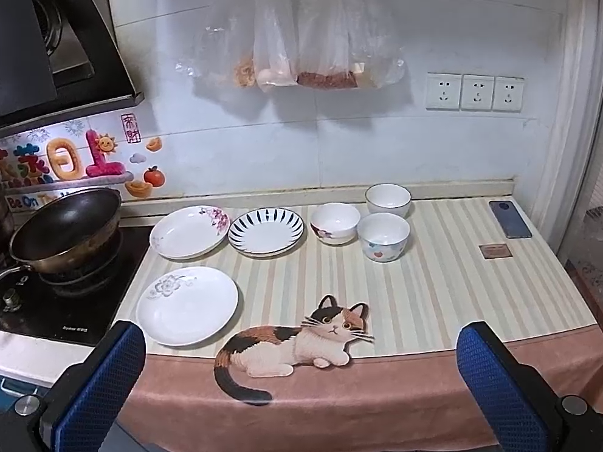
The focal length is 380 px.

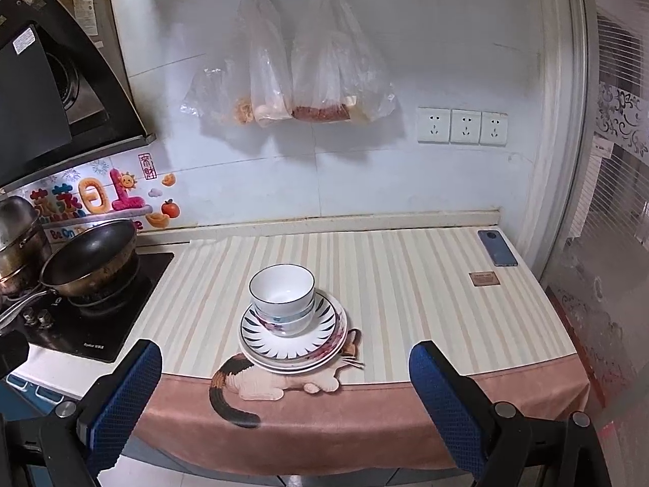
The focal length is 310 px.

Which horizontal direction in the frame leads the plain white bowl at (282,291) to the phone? right
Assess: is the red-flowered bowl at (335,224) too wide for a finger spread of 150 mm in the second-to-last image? no
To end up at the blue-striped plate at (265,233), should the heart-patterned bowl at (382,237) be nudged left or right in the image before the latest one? left
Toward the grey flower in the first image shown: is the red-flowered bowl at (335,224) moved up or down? down
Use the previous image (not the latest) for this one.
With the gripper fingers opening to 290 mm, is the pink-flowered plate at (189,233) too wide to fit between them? no
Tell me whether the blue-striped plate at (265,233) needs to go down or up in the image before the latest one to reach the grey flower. down
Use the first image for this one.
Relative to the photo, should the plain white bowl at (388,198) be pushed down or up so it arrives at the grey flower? down
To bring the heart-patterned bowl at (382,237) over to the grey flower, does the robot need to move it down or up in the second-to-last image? down
